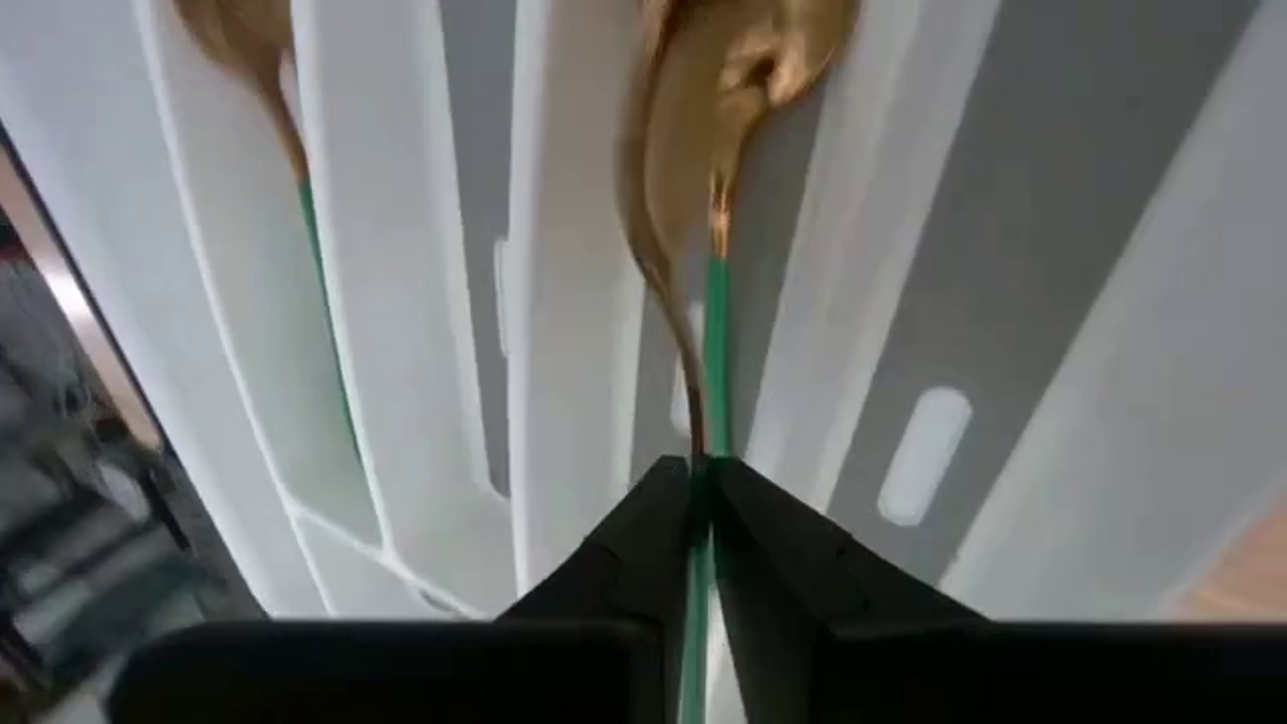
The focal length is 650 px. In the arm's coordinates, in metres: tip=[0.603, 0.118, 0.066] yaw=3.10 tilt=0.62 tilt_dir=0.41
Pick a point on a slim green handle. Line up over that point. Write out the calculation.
Slim green handle: pixel (718, 346)
Spot straight below the gripper: (825, 335)
Offset right in the picture ≈ -0.025 m
Offset up in the picture ≈ -0.009 m
Picture right, in the arm's axes = (cos(yaw), sin(yaw)) = (cos(3.10), sin(3.10)) = (-0.999, 0.042)
Picture up, in the arm's axes = (-sin(yaw), cos(yaw)) = (-0.042, -0.999)
Move = offset right · picture right + offset up · picture up = -0.025 · (-0.999, 0.042) + (-0.009) · (-0.042, -0.999) = (0.025, 0.008) m
New position = tip + move = (0.603, 0.118) + (0.025, 0.008) = (0.628, 0.126) m
Length of the move = √(0.025² + 0.008²) = 0.026 m
Lined up before the move (within 0.02 m)? 0.026 ≥ 0.02, so no
